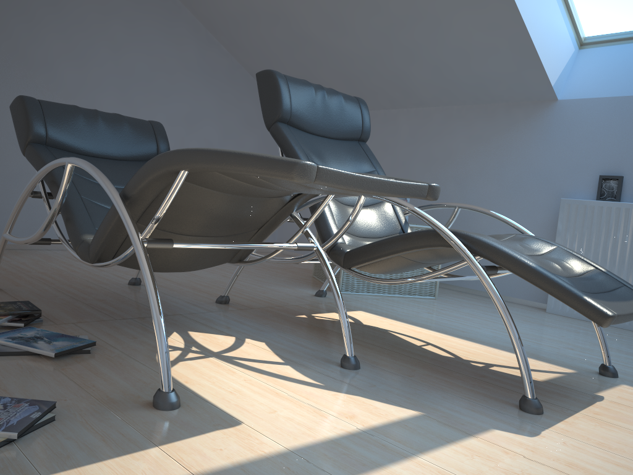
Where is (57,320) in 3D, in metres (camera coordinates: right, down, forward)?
(-1.08, 0.34, 2.28)

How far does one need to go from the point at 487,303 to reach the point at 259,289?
1.66 meters

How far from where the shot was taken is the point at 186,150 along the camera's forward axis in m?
1.54

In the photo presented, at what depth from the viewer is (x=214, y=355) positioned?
2.01 meters

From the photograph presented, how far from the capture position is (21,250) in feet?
13.7

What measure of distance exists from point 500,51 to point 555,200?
1116 millimetres

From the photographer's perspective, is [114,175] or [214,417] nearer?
[214,417]

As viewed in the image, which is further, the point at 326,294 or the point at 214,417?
the point at 326,294

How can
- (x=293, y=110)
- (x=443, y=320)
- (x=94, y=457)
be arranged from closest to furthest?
1. (x=94, y=457)
2. (x=293, y=110)
3. (x=443, y=320)

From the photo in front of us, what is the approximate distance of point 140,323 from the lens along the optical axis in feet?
7.77

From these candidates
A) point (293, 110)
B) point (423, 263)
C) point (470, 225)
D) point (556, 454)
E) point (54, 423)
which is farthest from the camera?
point (470, 225)

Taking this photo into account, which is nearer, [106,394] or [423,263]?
[106,394]

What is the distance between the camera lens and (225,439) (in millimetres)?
1336

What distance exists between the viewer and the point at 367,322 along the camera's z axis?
2.87m

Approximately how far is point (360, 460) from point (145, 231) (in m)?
0.94

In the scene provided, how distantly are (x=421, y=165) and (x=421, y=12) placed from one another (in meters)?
1.36

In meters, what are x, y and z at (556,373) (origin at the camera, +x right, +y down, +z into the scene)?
(0.99, 0.56, 2.26)

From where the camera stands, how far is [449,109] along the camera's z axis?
455 centimetres

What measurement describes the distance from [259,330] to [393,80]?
2.87 m

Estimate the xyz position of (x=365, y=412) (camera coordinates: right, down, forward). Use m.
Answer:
(0.14, 0.51, 1.61)

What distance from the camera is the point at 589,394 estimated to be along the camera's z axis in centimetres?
201

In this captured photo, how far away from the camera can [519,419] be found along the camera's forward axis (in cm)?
168

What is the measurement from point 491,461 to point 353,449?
0.35 m
